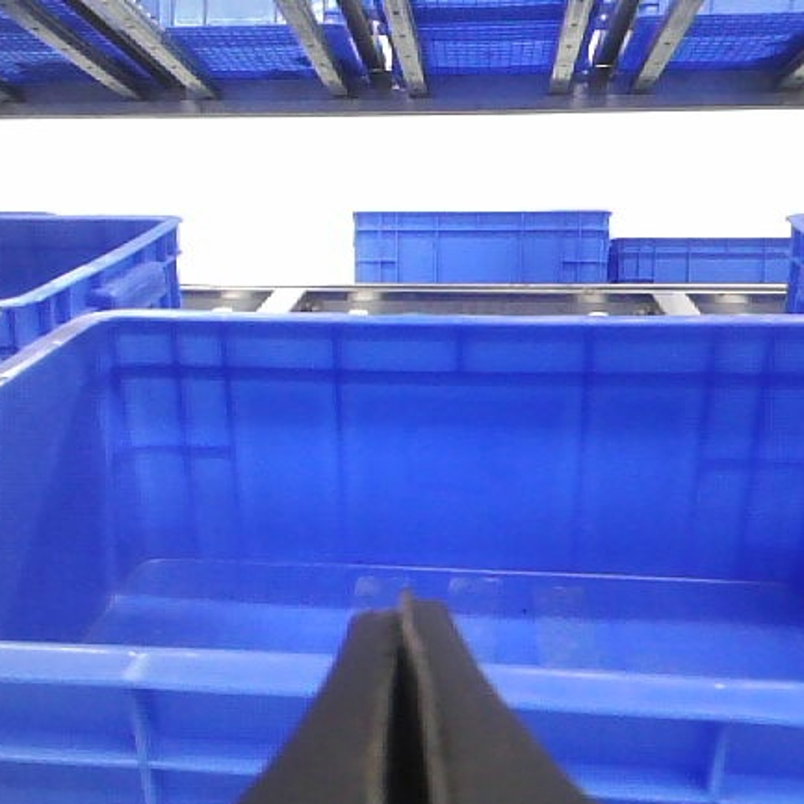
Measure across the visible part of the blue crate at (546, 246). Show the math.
True size ≈ 41.7 cm
Edges: (355, 247), (606, 247)
Size in pixels = 606 - 355 = 251 px
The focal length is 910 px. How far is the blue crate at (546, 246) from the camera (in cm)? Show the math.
Depth = focal length · true size / size in pixels = 910 · 41.7 / 251 = 151.2 cm
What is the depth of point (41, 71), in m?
2.078
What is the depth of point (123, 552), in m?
0.549
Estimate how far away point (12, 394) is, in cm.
42.6
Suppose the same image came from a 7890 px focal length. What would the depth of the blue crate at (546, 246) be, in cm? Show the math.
Depth = focal length · true size / size in pixels = 7890 · 41.7 / 251 = 1310.8 cm
